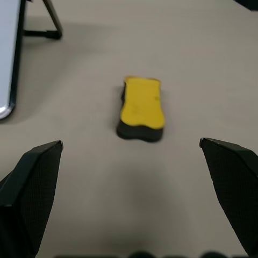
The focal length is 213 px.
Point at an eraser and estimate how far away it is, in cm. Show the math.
Position in the image: (141, 109)
Edge pixels: (121, 107), (163, 111)
Size in pixels = sqrt((163 - 121)^2 + (111 - 107)^2) = 42 px
Actual size ≈ 3.5 cm
Depth = focal length * actual size / size in pixels = 213 * 3.5 / 42 = 17.8 cm
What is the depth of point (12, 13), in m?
0.175
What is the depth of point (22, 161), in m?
0.072
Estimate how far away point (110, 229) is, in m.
0.119
